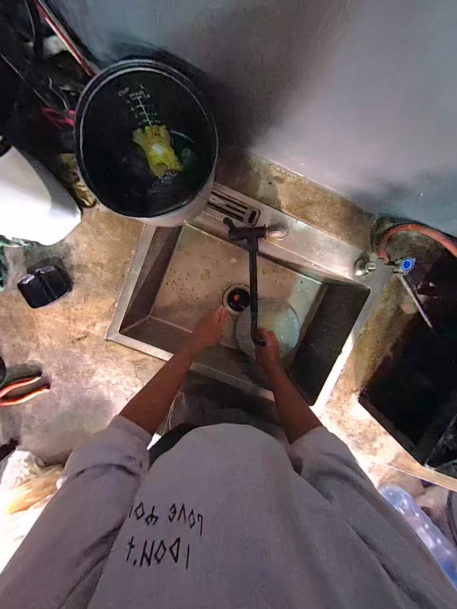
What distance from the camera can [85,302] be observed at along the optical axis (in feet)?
1.692

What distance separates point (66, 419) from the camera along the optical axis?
1.828 feet

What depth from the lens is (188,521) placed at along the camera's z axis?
0.219 m

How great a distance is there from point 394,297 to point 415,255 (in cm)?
11.3

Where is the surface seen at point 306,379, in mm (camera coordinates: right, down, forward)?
(238, 231, 653)

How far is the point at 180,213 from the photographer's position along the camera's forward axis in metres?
0.438

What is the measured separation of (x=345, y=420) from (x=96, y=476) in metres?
0.605

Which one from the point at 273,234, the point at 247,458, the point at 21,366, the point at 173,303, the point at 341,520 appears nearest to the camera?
the point at 341,520

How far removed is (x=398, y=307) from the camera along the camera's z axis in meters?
0.551

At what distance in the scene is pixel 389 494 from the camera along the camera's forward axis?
1420 mm

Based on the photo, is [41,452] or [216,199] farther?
[41,452]

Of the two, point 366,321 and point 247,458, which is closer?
point 247,458

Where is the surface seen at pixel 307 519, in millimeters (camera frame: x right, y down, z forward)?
(91, 248, 246)

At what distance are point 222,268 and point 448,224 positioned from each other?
1.923 feet

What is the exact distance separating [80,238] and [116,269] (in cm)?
10.5

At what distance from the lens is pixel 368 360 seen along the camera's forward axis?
0.573 metres

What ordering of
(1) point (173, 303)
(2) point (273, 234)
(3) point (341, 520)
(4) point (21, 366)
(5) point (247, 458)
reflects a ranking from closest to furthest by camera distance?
(3) point (341, 520), (5) point (247, 458), (2) point (273, 234), (4) point (21, 366), (1) point (173, 303)

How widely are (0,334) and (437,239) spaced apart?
3.436 ft

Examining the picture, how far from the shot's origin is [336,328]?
61.4cm

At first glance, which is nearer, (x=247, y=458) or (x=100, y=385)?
(x=247, y=458)

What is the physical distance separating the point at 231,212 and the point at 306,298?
41.0 centimetres

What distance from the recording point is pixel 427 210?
51.7 cm

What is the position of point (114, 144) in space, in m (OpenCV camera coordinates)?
(-0.231, -0.325, 0.433)
